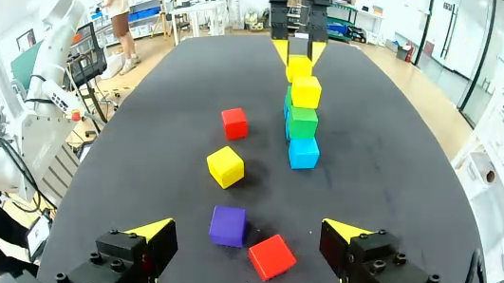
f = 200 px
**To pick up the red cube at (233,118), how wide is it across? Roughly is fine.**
approximately 3 cm

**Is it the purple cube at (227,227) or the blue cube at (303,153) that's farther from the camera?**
the blue cube

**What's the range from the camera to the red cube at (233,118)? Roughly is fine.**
approximately 27 cm

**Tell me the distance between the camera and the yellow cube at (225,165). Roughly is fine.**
approximately 21 cm

